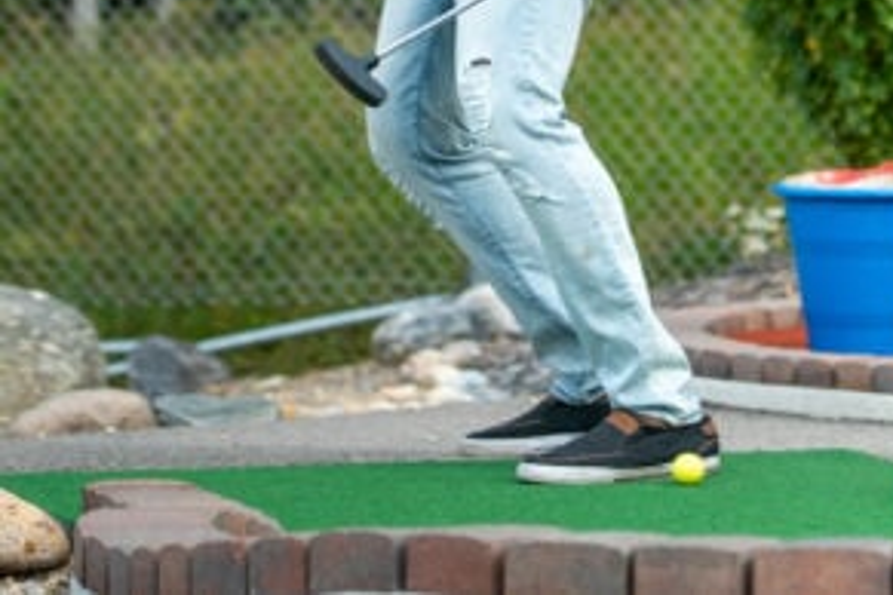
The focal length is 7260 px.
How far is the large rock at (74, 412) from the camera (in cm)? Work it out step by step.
Edge pixels: (10, 422), (154, 413)
Real span ≈ 30.0 cm
Span in pixels = sqrt((154 - 10)^2 + (422 - 413)^2) = 144 px
Distance = focal length * real span / span in pixels = 7260 * 30.0 / 144 = 1512.5 cm
